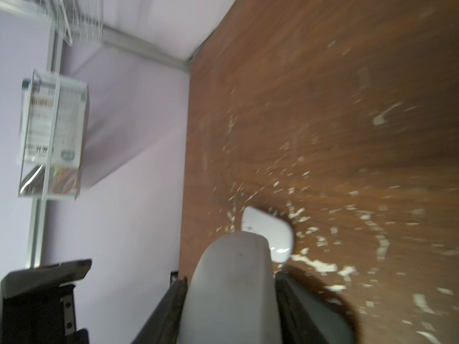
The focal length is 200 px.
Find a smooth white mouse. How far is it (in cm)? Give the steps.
Location: (259, 223)
Opposite edges: (245, 207), (291, 253)
Size in the image = √((291 - 245)² + (253 - 207)²) = 65 px
Actual size ≈ 9.8 cm
Distance from the camera = focal length × actual size / size in the image = 200 × 9.8 / 65 = 30.2 cm
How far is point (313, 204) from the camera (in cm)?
25.1
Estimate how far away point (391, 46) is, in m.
0.190
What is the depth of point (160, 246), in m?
0.695
